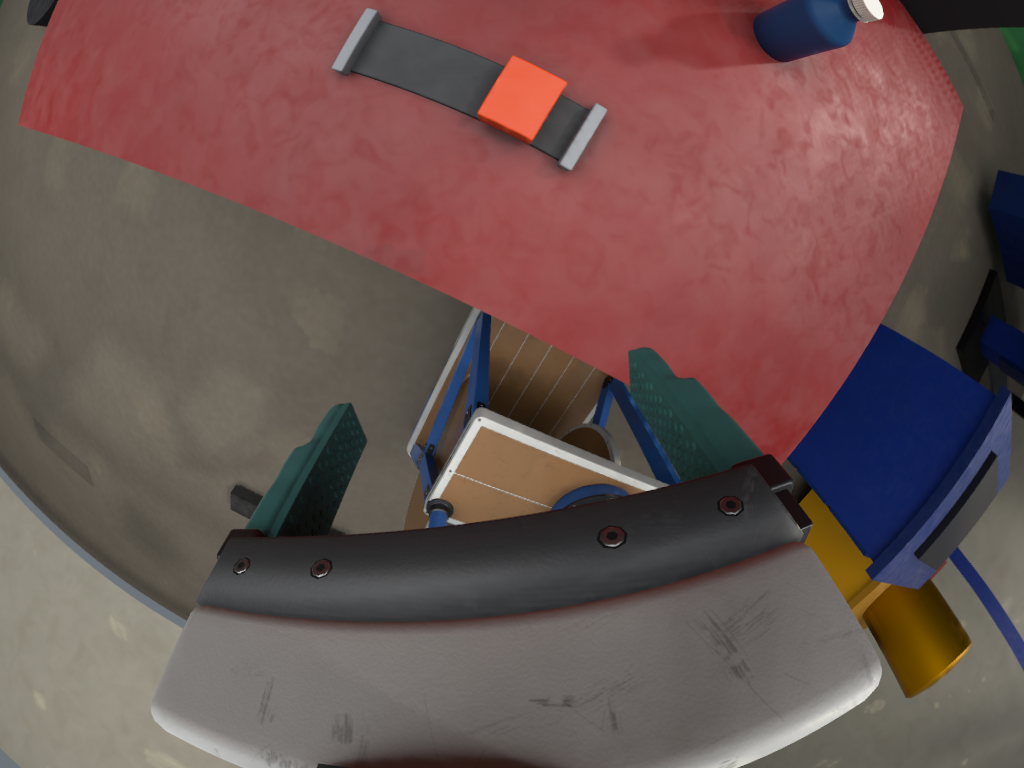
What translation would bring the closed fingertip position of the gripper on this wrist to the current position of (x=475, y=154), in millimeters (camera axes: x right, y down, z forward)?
(-22, -199, 139)

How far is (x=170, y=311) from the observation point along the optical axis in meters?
1.275

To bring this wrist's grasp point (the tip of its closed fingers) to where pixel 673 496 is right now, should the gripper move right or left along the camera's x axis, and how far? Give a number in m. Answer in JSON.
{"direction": "right", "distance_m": 0.036}

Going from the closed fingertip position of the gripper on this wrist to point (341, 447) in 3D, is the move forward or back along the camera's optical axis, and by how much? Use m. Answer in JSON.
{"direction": "back", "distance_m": 0.019}

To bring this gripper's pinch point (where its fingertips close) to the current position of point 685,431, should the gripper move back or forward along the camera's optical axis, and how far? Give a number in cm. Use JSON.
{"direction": "back", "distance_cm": 5.4}

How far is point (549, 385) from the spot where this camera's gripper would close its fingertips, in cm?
120.2

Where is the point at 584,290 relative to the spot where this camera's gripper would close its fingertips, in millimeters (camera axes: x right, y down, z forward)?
(76, -92, 199)

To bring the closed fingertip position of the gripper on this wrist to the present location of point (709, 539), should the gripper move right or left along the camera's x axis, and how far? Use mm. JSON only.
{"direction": "right", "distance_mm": 39}

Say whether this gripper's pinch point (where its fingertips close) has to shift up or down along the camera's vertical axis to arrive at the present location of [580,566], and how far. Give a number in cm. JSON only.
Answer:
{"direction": "down", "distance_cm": 2.1}

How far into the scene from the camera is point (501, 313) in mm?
359

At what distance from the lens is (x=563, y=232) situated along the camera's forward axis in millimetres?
326

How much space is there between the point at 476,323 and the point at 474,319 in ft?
0.189

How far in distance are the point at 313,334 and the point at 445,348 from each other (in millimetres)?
528

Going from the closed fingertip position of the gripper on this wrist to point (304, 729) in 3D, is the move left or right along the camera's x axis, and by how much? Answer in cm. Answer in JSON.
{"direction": "left", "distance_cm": 1.8}

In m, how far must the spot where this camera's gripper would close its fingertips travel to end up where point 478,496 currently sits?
0.556

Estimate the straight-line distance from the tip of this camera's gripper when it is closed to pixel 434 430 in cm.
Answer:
94.1

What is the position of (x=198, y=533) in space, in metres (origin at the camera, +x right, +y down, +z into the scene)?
(-2.146, 1.023, 1.947)

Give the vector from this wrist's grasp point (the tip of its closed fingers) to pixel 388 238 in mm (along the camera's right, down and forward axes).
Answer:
(-101, -135, 169)

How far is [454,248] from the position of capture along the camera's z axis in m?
0.329

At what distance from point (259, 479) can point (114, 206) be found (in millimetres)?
1586
